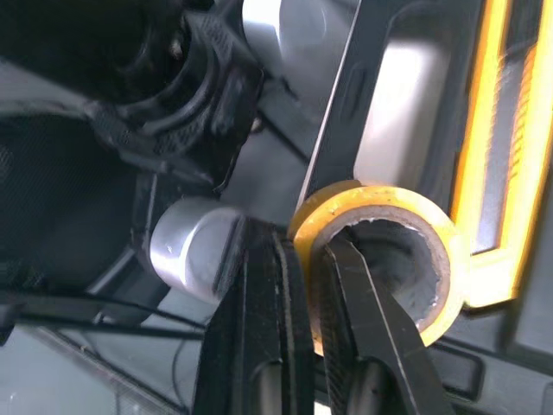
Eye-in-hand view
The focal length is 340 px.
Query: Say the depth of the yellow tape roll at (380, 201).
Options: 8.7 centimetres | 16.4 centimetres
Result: 8.7 centimetres
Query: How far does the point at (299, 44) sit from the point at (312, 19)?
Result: 2.8 centimetres
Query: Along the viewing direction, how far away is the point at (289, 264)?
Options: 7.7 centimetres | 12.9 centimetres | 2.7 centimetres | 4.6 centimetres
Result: 7.7 centimetres
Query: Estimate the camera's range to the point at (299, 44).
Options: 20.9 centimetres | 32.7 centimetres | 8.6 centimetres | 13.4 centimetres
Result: 32.7 centimetres
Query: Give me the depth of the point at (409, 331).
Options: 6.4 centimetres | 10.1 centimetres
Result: 6.4 centimetres
